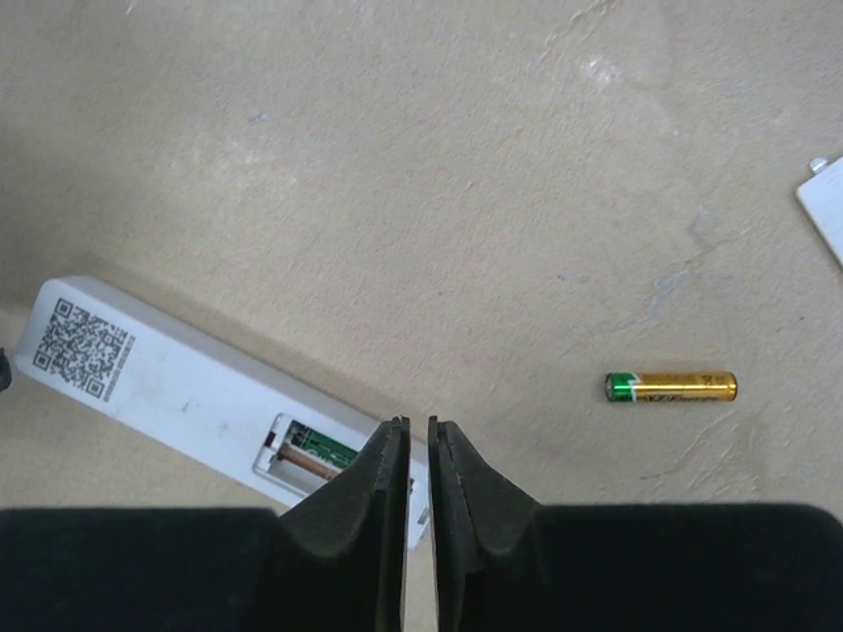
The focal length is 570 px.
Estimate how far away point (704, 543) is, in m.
0.033
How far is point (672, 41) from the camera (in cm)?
18.7
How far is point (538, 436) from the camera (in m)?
0.207
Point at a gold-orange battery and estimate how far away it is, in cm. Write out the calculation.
Pixel: (631, 387)
Edge pixels: (605, 388), (736, 386)
Size in the image = √((736 − 605)² + (388 − 386)²) = 131 px
True size ≈ 4.4 cm
Distance from the camera = focal length × true size ÷ size in the image = 570 × 4.4 ÷ 131 = 19.1 cm
